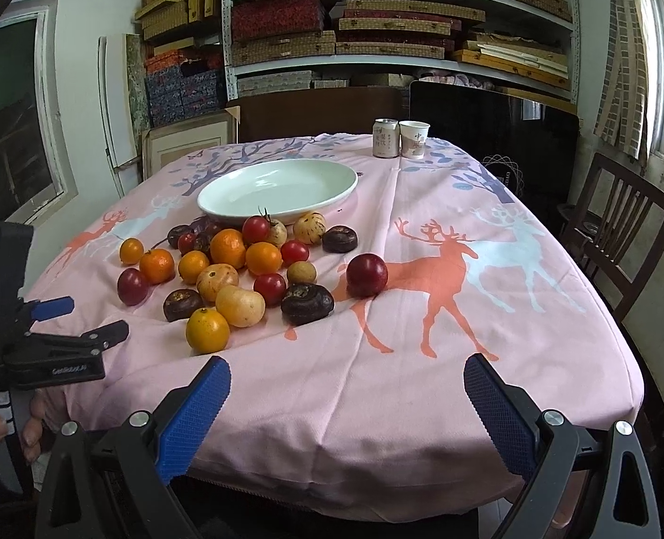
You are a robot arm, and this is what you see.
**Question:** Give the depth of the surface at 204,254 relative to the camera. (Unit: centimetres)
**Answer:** 31.9 centimetres

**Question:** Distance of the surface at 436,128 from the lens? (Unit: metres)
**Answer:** 1.187 metres

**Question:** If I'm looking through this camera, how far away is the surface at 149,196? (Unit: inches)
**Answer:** 21.4 inches

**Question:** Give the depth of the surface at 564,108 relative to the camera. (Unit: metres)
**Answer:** 0.999 metres

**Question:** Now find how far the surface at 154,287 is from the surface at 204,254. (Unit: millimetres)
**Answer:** 75 millimetres

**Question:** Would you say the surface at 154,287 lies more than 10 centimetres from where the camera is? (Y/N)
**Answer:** Y

